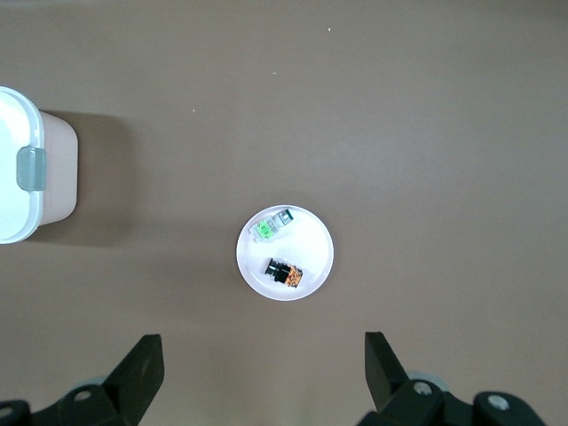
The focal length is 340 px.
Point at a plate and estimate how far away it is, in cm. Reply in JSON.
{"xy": [303, 243], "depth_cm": 66.6}
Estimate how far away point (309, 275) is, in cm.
66.8
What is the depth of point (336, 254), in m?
0.670
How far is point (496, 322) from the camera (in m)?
0.673
